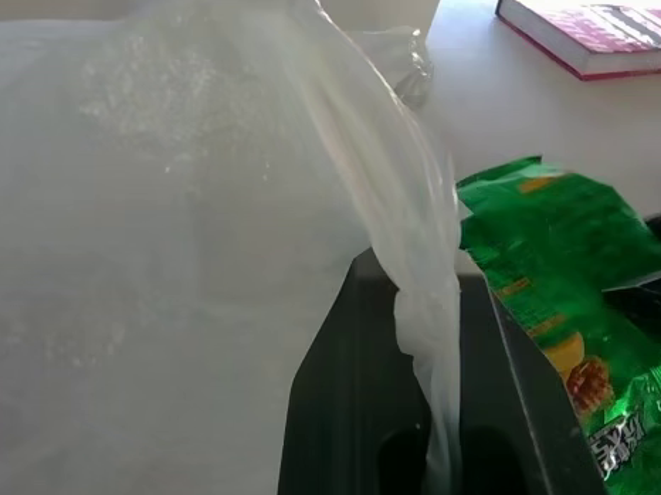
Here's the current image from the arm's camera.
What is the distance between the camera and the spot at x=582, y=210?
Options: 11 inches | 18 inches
11 inches

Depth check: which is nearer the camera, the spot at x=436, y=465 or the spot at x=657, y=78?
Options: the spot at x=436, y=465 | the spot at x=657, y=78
the spot at x=436, y=465

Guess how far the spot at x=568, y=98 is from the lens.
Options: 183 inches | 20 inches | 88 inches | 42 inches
20 inches

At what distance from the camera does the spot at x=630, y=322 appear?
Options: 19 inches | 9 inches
9 inches

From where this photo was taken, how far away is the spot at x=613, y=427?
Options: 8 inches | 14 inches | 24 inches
8 inches

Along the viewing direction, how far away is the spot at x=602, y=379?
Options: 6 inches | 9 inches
9 inches

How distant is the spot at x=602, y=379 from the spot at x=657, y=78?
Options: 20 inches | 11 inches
20 inches

